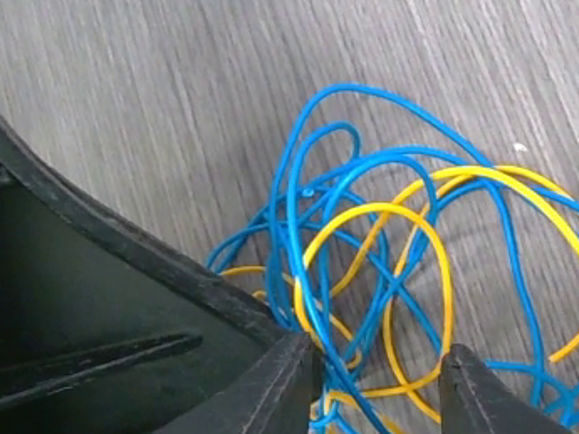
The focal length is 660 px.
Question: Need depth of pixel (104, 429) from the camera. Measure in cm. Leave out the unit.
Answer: 14.0

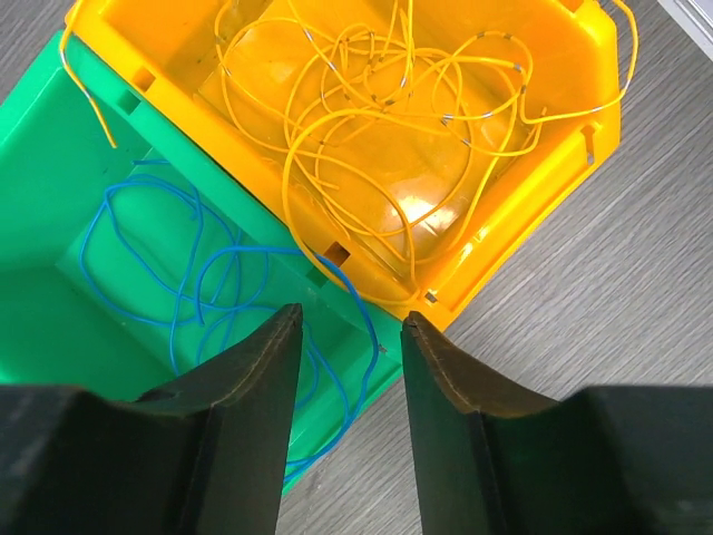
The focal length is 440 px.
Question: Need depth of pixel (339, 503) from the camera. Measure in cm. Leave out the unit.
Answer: 23.8

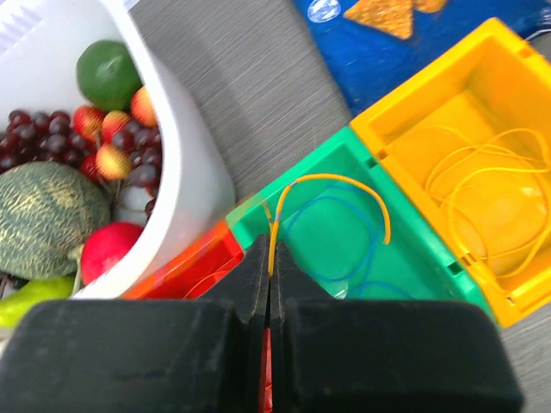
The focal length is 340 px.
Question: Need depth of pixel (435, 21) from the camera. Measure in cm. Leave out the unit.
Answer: 29.6

